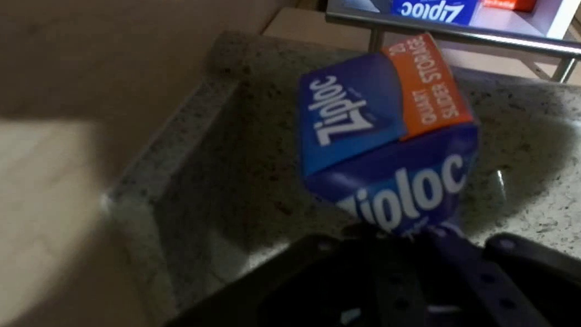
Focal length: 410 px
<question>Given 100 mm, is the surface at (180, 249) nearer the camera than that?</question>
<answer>nope</answer>
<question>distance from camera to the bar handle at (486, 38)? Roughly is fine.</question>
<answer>Depth: 266 mm.</answer>
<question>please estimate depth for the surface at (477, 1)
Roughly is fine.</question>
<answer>The camera is 367 mm from the surface at (477, 1).</answer>
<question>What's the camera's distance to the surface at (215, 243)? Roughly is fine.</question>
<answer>Depth: 231 mm.</answer>
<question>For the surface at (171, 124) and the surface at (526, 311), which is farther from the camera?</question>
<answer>The more distant is the surface at (171, 124).</answer>
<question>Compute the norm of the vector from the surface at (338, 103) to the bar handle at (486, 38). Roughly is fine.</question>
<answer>Estimated: 189 mm.</answer>
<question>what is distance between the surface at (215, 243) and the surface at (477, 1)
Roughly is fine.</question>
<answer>Best guess: 318 mm.</answer>
